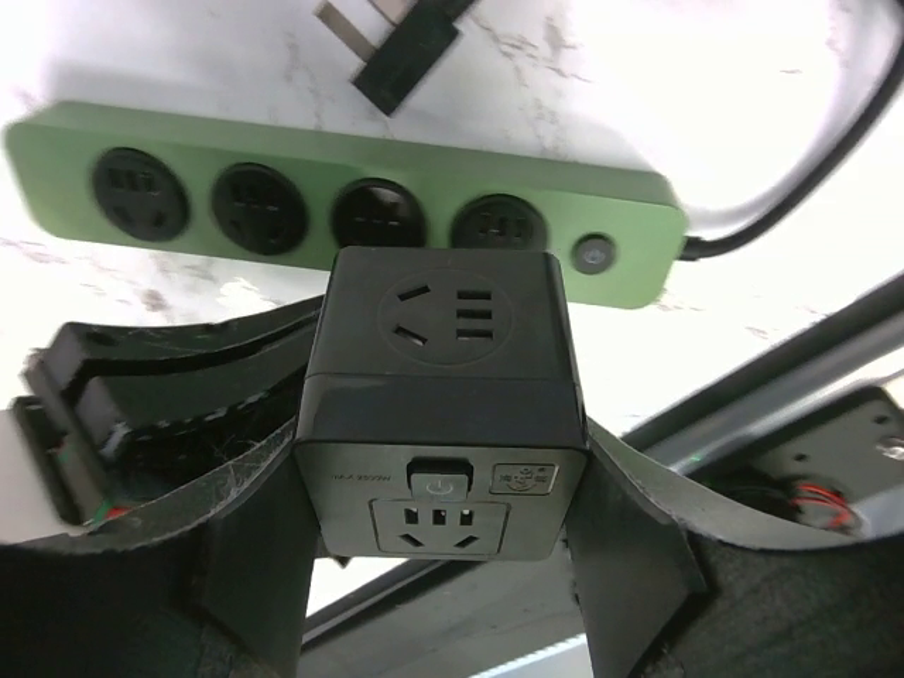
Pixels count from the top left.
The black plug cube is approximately 5.7 centimeters in width.
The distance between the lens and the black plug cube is 10.6 centimeters.
